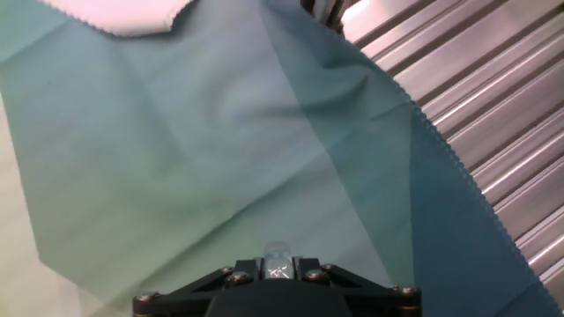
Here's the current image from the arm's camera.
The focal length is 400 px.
The distance from the camera to the spot at (276, 79) is 37.5cm.
Measured in 3D, the distance from the spot at (374, 179) to the spot at (474, 188) is 9.5cm.
Relative to the camera, the spot at (374, 179) sits at a depth of 37.5cm.
The distance from the camera to the spot at (2, 165) is 35.6cm.
The z-distance from the camera to the spot at (186, 150) is 36.6cm.
The distance of the spot at (276, 79) from the spot at (186, 150) is about 10.6cm.
The camera is separated from the spot at (474, 188) by 37.7cm.
